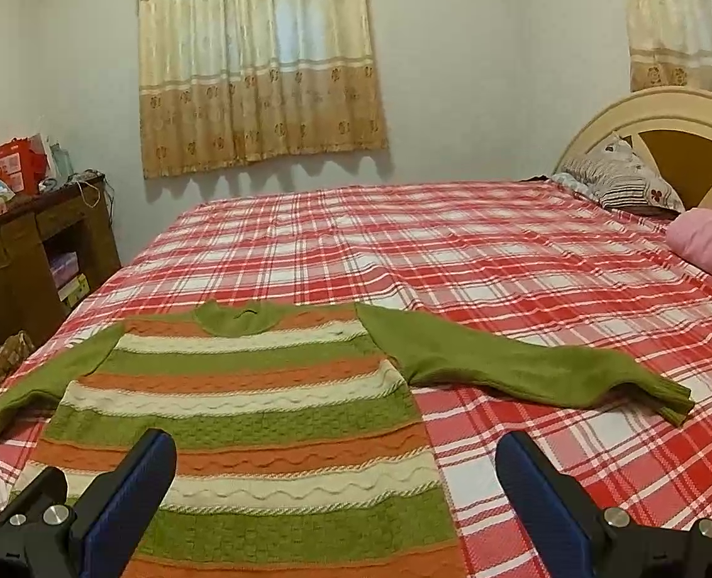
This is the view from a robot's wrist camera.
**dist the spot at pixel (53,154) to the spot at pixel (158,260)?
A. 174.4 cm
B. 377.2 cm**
A

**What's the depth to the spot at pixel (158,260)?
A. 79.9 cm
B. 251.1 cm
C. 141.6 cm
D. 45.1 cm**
A

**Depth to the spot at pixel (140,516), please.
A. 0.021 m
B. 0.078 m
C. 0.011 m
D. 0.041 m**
B

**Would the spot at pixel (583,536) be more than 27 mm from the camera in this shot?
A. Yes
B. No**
A

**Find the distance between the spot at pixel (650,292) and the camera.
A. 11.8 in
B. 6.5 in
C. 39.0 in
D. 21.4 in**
D

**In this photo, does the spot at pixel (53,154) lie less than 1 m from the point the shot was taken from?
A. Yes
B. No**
B

